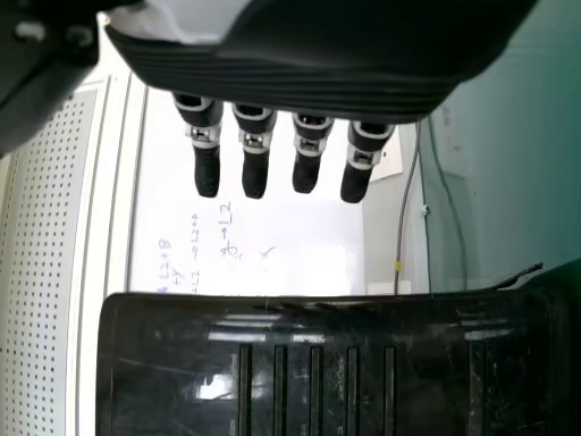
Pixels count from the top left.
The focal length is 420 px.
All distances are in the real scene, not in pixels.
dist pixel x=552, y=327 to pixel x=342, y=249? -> 58.8cm
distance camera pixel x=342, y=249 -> 76.9cm
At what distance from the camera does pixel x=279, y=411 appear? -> 19.2cm
